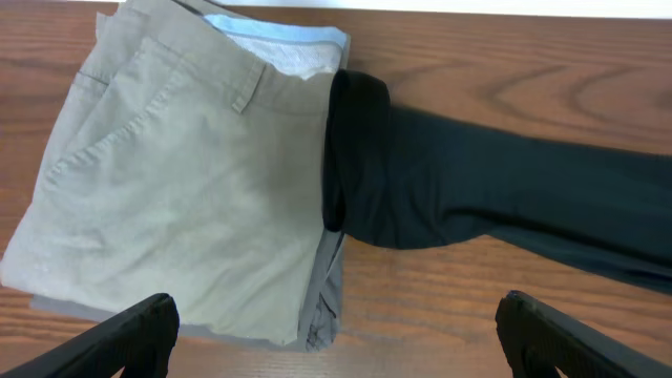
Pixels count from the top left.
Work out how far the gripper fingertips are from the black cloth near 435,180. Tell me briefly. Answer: Close to 259 millimetres.
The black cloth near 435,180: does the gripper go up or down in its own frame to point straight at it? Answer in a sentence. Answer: It's down.
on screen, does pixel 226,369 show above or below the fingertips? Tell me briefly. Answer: In the photo, pixel 226,369 is below the fingertips.
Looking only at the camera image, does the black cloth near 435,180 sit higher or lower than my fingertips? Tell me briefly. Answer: The black cloth near 435,180 is higher in the camera image.
